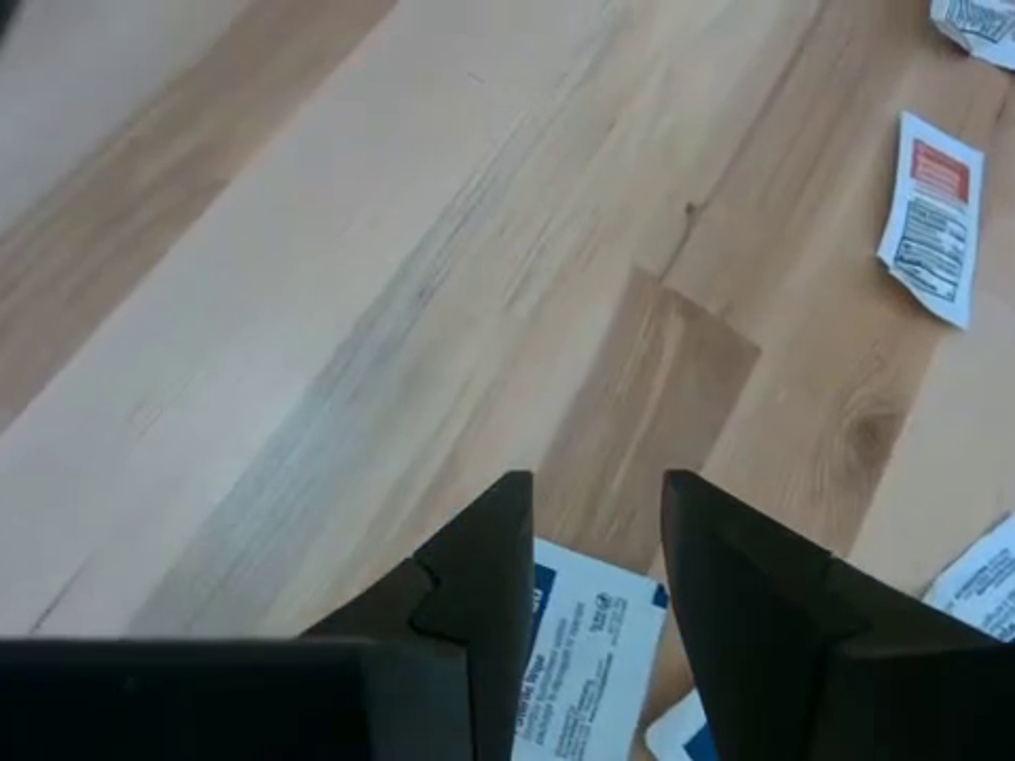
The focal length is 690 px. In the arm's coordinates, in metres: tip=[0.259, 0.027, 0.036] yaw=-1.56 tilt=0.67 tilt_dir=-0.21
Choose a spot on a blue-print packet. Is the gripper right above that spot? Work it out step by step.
Blue-print packet: at (567, 666)
Going straight down, the gripper lands at: (546, 535)
Gap right in the image ~ 0.005 m
Gap up in the image ~ -0.028 m
Image right, in the arm's axes = (cos(yaw), sin(yaw)) = (cos(-1.56), sin(-1.56)) = (0.011, -1.000)
Image up, in the arm's axes = (-sin(yaw), cos(yaw)) = (1.000, 0.011)
Move = gap right * image right + gap up * image up = 0.005 * (0.011, -1.000) + (-0.028) * (1.000, 0.011) = (-0.028, -0.005) m
Target = tip + move = (0.259, 0.027) + (-0.028, -0.005) = (0.231, 0.022) m
Distance to move = sqrt((-0.028)**2 + (-0.005)**2) = 0.028 m
Lined up (within 0.02 m)? 0.028 >= 0.02, so no
